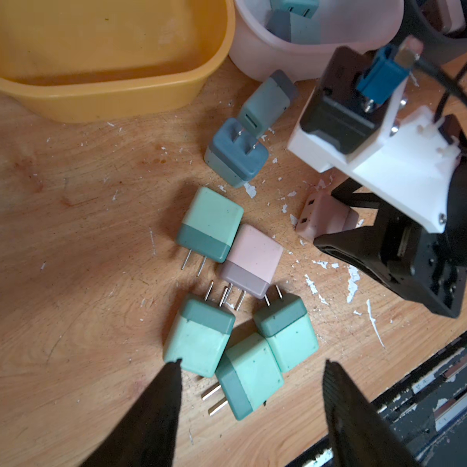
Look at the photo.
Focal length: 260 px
Relative to the camera, the teal plug at (282, 320) sits at a depth of 21.1 cm.
Relative to the end effector, the teal plug at (282, 320) falls on the right.
The end effector points straight at the yellow tray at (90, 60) after shifting 12.3 cm left and 10.3 cm up.
Along the gripper's pointing direction, the yellow tray lies ahead of the fingertips by 17.2 cm.
